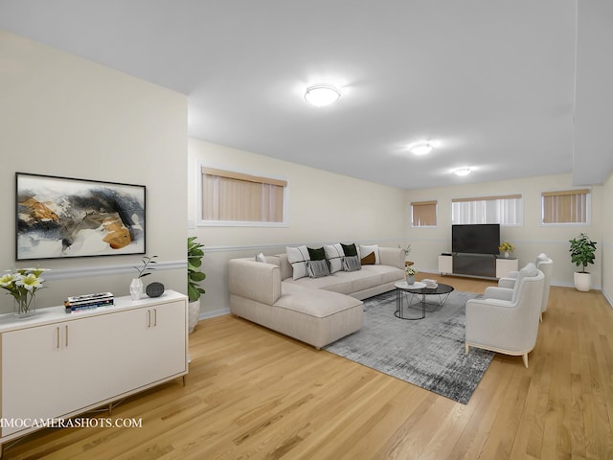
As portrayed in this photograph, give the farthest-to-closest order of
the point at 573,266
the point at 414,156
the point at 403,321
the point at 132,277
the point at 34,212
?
the point at 573,266 > the point at 414,156 > the point at 403,321 > the point at 132,277 > the point at 34,212

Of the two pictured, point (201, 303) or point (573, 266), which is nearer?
point (201, 303)

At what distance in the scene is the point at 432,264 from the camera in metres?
8.19

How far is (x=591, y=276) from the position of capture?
230 inches

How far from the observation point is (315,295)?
3.40 meters

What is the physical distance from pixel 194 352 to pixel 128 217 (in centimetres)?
149

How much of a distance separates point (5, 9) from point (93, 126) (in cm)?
76

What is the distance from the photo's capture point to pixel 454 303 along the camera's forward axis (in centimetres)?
478

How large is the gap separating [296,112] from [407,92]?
3.80 ft

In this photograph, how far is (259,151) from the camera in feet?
15.0

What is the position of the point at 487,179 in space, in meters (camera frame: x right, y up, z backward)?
(4.39, 1.22, -6.89)

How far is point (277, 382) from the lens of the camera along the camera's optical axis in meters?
2.35

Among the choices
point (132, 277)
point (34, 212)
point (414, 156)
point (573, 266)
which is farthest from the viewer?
point (573, 266)

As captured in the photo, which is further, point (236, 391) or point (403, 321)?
point (403, 321)

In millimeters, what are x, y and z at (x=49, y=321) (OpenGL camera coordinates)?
(-1561, -555, -1721)

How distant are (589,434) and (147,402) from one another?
9.62 ft

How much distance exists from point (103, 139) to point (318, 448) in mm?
2731

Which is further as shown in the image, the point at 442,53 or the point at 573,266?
the point at 573,266

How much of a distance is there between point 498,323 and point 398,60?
249cm

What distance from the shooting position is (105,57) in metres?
2.18

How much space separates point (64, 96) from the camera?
7.06 ft

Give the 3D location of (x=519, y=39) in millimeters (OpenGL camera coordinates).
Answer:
(1421, 1268, -1891)

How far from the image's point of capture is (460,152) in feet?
15.2
